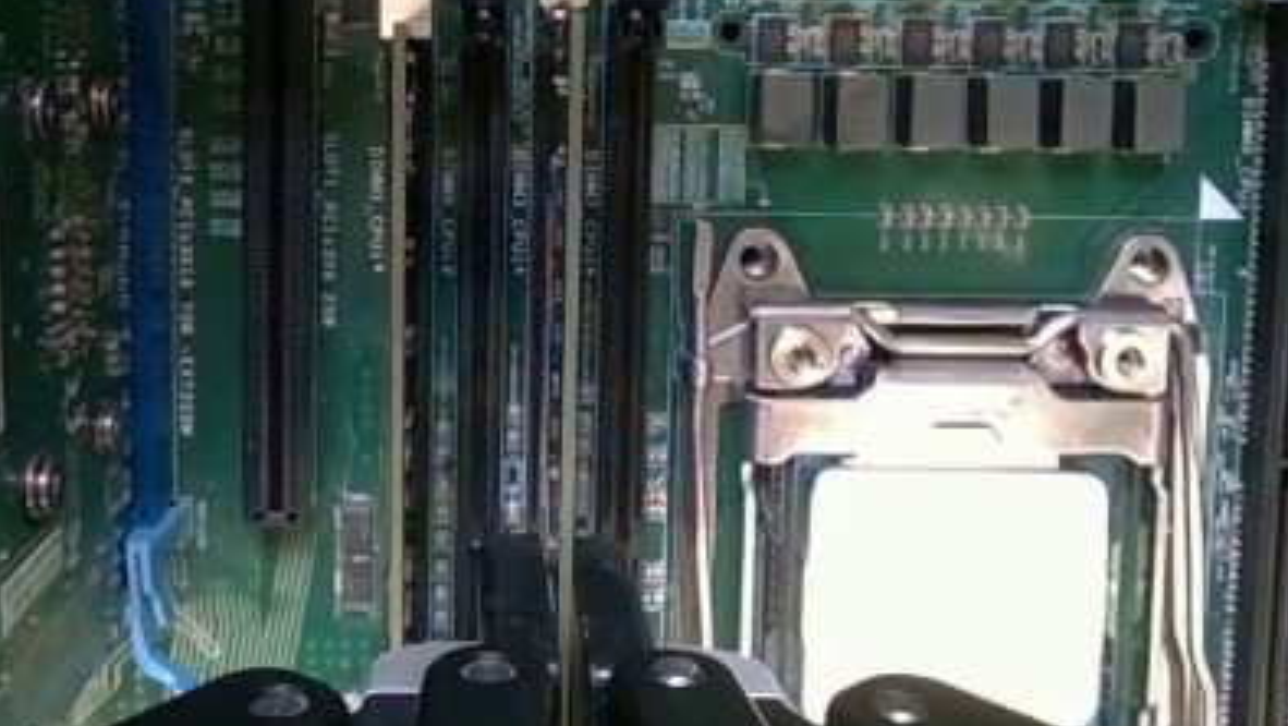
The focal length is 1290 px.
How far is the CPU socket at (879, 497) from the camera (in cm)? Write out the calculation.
True size ~ 7.4 cm
Endpoints: (693, 492), (1206, 507)
Size in pixels = sqrt((1206 - 693)**2 + (507 - 492)**2) = 513 px
Distance from the camera = focal length * true size / size in pixels = 1290 * 7.4 / 513 = 18.6 cm
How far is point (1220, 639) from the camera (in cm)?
18.6
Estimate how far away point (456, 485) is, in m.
0.183
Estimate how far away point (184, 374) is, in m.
0.186
